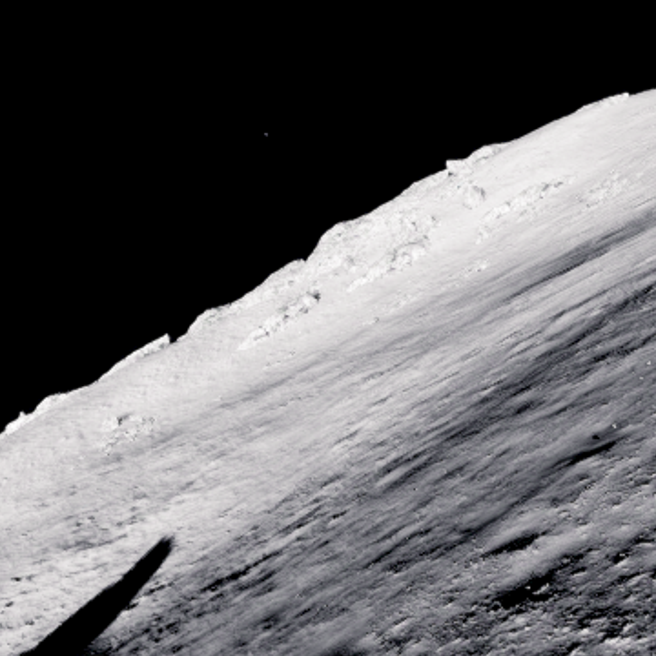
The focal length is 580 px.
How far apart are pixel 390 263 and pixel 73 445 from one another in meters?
43.3

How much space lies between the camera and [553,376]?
1403 cm

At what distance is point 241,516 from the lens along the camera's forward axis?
26.8 metres

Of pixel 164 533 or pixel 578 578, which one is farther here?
pixel 164 533

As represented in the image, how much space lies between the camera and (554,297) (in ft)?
85.5

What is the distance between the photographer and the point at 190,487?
37457mm

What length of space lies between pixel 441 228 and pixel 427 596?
71.5 metres

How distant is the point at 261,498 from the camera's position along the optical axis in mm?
27516

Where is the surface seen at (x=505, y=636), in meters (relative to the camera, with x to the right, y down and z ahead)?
(1.39, 2.45, 5.09)

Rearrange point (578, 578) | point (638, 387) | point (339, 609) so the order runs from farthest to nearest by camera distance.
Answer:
point (638, 387), point (339, 609), point (578, 578)

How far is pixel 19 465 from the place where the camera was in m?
65.4

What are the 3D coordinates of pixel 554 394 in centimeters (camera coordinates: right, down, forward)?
(453, 129, 1248)

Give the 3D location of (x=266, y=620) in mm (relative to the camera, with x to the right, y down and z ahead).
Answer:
(-1087, 4908, 10290)

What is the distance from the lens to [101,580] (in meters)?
30.4

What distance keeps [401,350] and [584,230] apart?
21737 millimetres

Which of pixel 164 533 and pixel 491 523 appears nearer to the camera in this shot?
pixel 491 523

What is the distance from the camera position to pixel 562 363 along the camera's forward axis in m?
14.6

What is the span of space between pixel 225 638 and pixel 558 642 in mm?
8063

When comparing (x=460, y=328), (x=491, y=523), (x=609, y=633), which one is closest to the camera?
(x=609, y=633)

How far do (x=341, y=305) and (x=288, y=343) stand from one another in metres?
8.24

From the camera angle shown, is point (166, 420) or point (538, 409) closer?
point (538, 409)

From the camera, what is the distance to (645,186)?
169ft

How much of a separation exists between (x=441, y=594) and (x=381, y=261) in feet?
227
